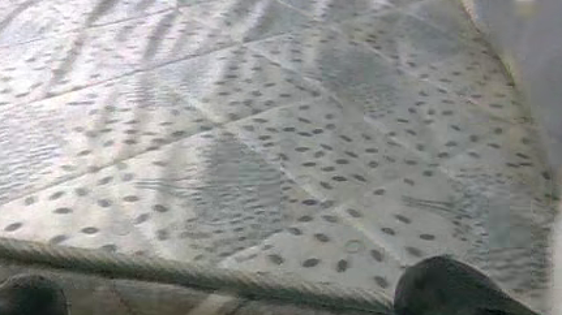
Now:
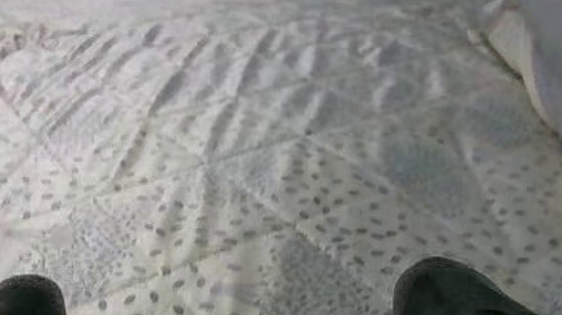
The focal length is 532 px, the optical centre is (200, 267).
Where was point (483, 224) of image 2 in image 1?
[409, 123]
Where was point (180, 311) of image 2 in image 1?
[105, 204]
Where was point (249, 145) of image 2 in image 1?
[186, 52]
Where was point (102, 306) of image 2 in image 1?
[29, 202]
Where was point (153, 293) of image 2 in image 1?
[80, 189]
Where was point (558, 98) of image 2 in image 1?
[491, 0]
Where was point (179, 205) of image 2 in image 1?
[111, 109]
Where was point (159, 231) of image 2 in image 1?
[90, 133]
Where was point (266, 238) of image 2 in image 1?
[195, 138]
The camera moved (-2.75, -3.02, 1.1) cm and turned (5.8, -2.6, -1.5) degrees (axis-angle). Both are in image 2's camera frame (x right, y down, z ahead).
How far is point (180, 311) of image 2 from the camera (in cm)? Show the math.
Match in image 1: (105, 204)
Lens distortion: small
Corrected for the turn = (105, 204) rotated by (-5.8, 2.6, 1.5) degrees = (131, 256)
Parallax in y = 256 - 311 = -55 px
Pixels from centre = 256 - 267 = -11 px
Depth = (focal length * move down - pixels from centre * move ahead) / parallax = (532 * (-3.02) - (-11) * 1.1) / (-55) = (-1606.64 - (-12.1)) / (-55) = -1594.54 / (-55) = 29.0 cm
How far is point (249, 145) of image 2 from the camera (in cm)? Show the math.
Match in image 1: (186, 52)
Lens distortion: small
Corrected for the turn = (186, 52) rotated by (-5.8, 2.6, 1.5) degrees = (215, 112)
Parallax in x = 215 - 249 = -34 px
Pixels from centre = 215 - 200 = 15 px
Depth = (focal length * move right - pixels from centre * move ahead) / parallax = (532 * (-2.75) - 15 * 1.1) / (-34) = (-1463 - 16.5) / (-34) = -1479.5 / (-34) = 43.5 cm
